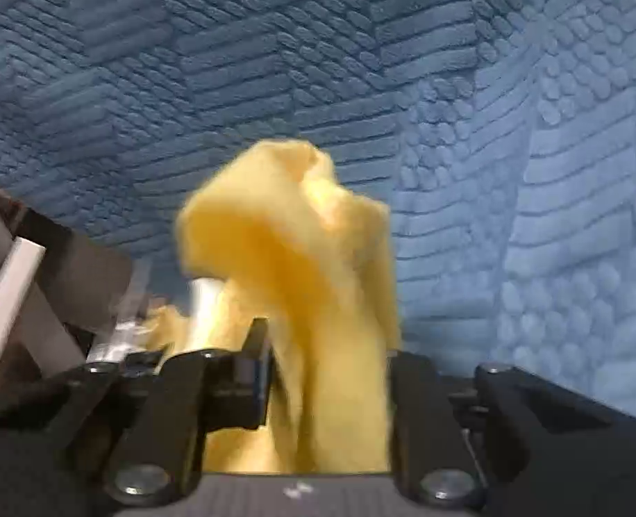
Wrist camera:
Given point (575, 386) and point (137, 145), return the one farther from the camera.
Point (137, 145).
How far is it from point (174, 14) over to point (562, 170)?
Approximately 0.226 metres.
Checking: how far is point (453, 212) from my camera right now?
Approximately 0.243 metres.
